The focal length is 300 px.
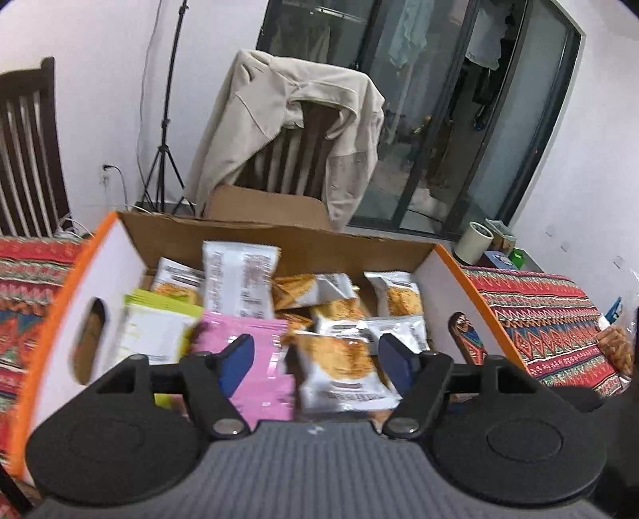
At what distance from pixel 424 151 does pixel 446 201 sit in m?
0.64

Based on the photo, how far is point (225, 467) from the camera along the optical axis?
1.78 inches

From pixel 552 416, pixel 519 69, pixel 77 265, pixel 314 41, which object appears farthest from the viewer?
pixel 519 69

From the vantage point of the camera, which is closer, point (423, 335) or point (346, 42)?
point (423, 335)

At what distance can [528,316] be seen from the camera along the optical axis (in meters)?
0.37

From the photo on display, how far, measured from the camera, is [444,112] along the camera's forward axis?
159.7 centimetres

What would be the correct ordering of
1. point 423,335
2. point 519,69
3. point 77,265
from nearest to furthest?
point 77,265 → point 423,335 → point 519,69

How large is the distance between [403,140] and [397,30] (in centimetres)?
74.9

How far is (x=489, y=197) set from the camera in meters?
2.12

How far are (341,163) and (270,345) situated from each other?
32.51 inches

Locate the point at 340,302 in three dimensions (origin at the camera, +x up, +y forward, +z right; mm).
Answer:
(-33, 275, 22)

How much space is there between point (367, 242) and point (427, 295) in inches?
3.50

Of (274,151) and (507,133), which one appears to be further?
(507,133)

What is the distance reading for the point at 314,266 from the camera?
28.8 cm

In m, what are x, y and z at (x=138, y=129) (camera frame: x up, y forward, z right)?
(0.643, 1.108, -0.834)

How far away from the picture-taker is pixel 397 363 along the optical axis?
109 mm

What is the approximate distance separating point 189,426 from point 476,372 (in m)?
0.09

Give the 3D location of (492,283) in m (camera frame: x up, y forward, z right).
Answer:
(-0.027, 0.411, 0.276)

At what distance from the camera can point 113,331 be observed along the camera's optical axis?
0.580 ft

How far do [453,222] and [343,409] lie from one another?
2.37 m

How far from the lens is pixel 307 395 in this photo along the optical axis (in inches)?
6.65

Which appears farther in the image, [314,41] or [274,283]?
[314,41]

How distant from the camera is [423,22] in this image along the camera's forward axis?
1.33 m
